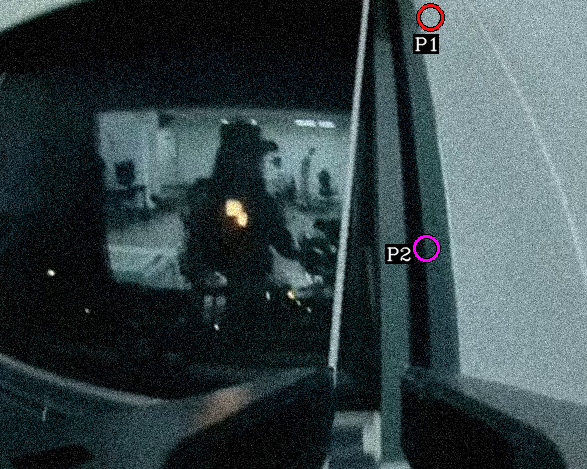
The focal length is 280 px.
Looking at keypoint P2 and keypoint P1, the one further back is keypoint P1.
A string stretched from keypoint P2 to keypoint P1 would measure 33.0 centimetres.
